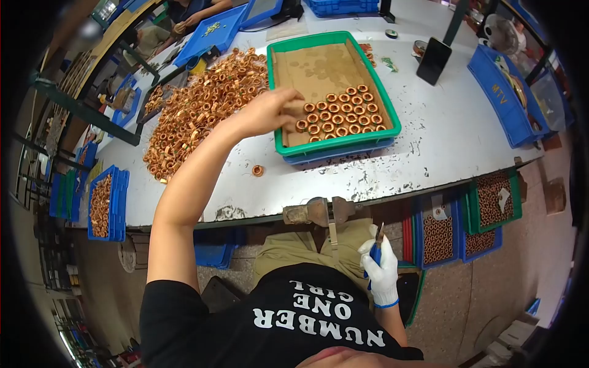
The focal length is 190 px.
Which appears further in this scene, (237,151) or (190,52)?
(190,52)

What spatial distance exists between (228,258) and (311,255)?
608mm

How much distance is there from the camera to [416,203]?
83.0 centimetres

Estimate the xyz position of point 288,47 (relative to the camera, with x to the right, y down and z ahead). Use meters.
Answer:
(-0.029, -0.405, 0.452)

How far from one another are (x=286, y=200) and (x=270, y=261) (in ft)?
0.886

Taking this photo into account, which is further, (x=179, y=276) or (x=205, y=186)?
(x=205, y=186)

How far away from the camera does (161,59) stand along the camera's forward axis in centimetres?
81.7

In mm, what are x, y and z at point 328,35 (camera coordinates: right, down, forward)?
(89, -433, 420)

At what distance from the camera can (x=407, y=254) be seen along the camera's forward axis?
2.961ft

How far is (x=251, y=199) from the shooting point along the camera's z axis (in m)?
0.453

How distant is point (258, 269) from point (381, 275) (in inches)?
16.45

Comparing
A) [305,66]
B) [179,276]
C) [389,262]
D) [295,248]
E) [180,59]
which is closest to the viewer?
[179,276]

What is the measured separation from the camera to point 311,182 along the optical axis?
0.432 metres

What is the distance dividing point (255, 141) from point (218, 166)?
229 mm

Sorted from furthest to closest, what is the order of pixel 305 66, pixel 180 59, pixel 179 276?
1. pixel 180 59
2. pixel 305 66
3. pixel 179 276

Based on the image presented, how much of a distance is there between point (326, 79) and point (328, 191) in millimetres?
280

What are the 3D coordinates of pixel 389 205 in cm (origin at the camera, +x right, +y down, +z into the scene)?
(55.3, 12.6, 103.8)

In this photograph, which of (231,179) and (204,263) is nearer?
(231,179)

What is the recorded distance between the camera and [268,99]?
27.8 cm

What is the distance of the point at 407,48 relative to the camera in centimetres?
48.3

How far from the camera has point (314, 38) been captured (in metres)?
0.429

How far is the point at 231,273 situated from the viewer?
1.160m

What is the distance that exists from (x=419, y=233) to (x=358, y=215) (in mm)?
424
